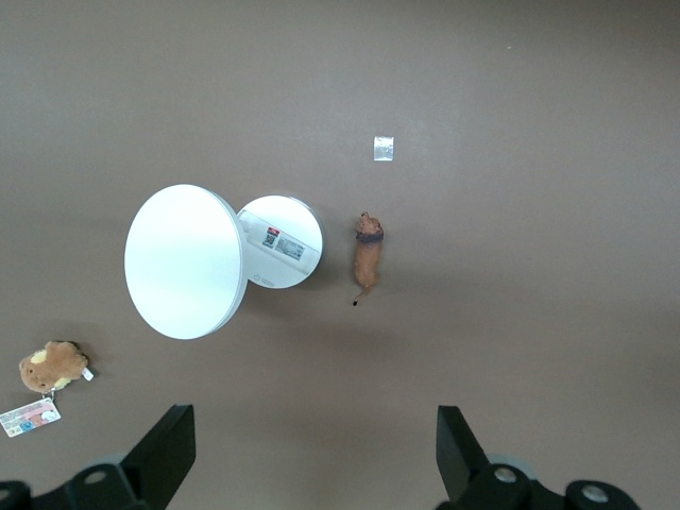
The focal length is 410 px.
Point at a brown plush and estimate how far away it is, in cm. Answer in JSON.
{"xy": [60, 363], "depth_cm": 55.6}
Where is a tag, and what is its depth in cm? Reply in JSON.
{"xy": [19, 420], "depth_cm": 59.0}
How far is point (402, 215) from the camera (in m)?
0.54
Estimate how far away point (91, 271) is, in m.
0.56
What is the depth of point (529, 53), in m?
0.50
